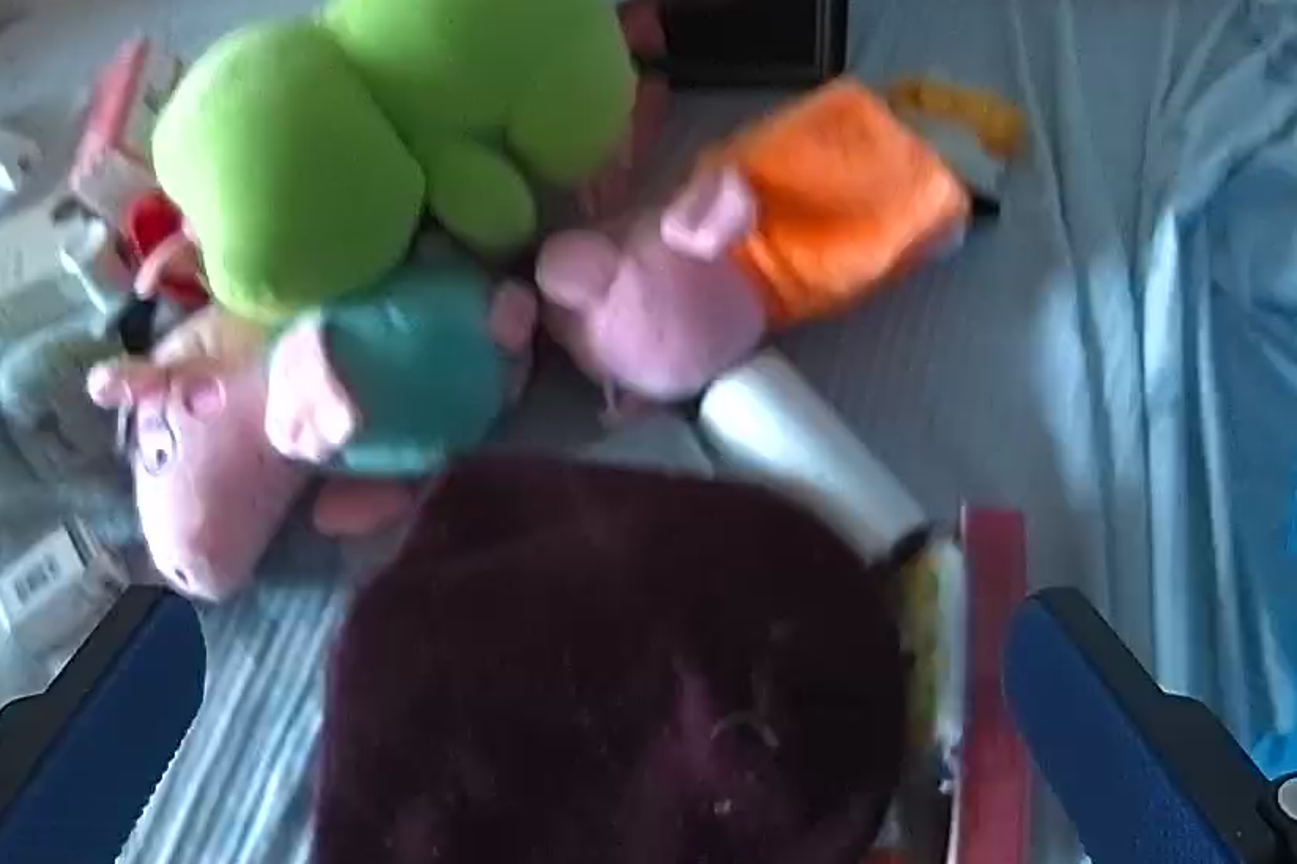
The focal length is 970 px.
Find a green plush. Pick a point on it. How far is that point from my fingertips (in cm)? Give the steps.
Where the fingertips would meet: pixel (613, 576), depth ≈ 12.9 cm
Green plush: pixel (468, 68), depth ≈ 36.0 cm
Ahead = object depth - fingertip depth = 36.0 - 12.9 = 23.1 cm
Right of the fingertips ≈ -5.3 cm
Down from the fingertips ≈ -12.8 cm
Straight-line distance = sqrt(ahead^2 + right^2 + down^2) = sqrt(23.1^2 + (-5.3)^2 + (-12.8)^2) = 26.9 cm
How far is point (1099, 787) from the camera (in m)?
0.08
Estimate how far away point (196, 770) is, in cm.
33.3
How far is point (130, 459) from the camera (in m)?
0.39
